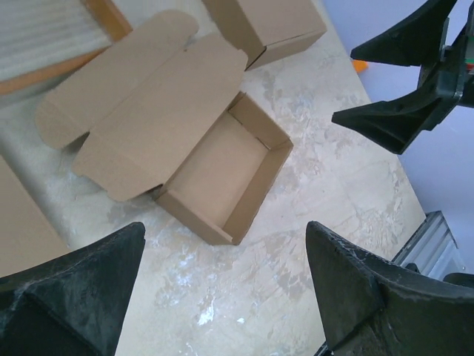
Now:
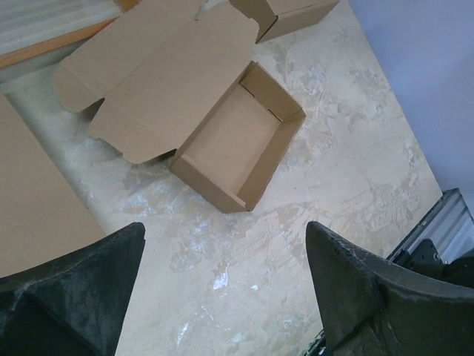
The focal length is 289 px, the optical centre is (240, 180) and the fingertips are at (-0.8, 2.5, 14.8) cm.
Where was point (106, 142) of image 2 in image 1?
[90, 179]
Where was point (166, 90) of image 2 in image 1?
[153, 123]
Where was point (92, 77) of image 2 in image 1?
[78, 111]
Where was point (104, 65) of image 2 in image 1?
[89, 98]
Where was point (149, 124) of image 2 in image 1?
[135, 159]
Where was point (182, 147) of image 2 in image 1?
[168, 181]
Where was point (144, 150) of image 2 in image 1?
[130, 186]
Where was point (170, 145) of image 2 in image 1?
[156, 180]
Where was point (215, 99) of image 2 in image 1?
[203, 131]
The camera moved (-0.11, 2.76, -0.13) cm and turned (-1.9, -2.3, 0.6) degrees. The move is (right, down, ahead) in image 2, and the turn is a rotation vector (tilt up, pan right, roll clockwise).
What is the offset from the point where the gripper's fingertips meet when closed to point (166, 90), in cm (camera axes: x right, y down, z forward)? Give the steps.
In image 1: (153, 123)
Lens distortion: small
Without the rotation = (153, 123) rotated by (1.9, 2.3, -0.6) degrees = (164, 115)
Disparity in y = 115 - 90 = 25 px
Pixels from centre = 115 - 180 = -65 px
Depth = (focal length * move down - pixels from centre * move ahead) / disparity = (289 * 2.76 - (-65) * (-0.13)) / 25 = (797.64 - 8.45) / 25 = 789.19 / 25 = 31.6 cm
Right of the camera = (x - centre x) * depth / focal length = (166 - 240) * 31.6 / 289 = -8.1 cm
Down from the camera = (y - centre y) * depth / focal length = (90 - 180) * 31.6 / 289 = -9.8 cm
Offset = (right, down, depth) - fingertips = (-8.1, -9.8, 31.6) - (-0.8, 2.5, 14.8) = (-7.3, -12.3, 16.8) cm
Between the fingers? no
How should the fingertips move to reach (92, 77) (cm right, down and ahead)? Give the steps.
In image 1: (78, 111)
Lens distortion: small
Without the rotation = (78, 111) rotated by (1.9, 2.3, -0.6) degrees = (91, 104)
Disparity in y = 104 - 77 = 27 px
Pixels from centre = 104 - 180 = -76 px
Depth = (focal length * move down - pixels from centre * move ahead) / disparity = (289 * 2.76 - (-76) * (-0.13)) / 27 = (797.64 - 9.88) / 27 = 787.76 / 27 = 29.2 cm
Right of the camera ~ -15.1 cm
Down from the camera ~ -10.5 cm
Offset = (right, down, depth) - fingertips = (-15.1, -10.5, 29.2) - (-0.8, 2.5, 14.8) = (-14.3, -13.0, 14.4) cm
Between the fingers? no
